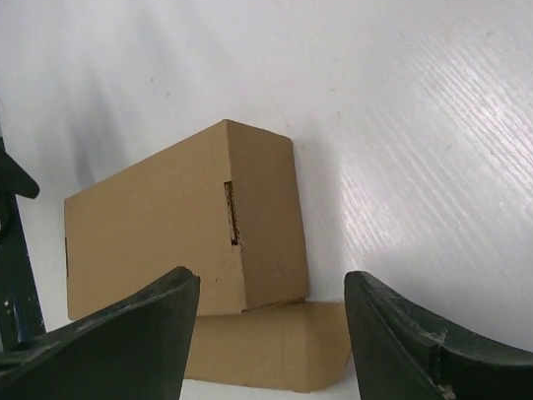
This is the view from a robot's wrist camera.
- How far ahead of the fingertips, along the approach axis, is the paper box near (175, 230)?
- approx. 0.051 m
- Right or left: which way to slide the gripper toward the paper box near (175, 230)?
- left
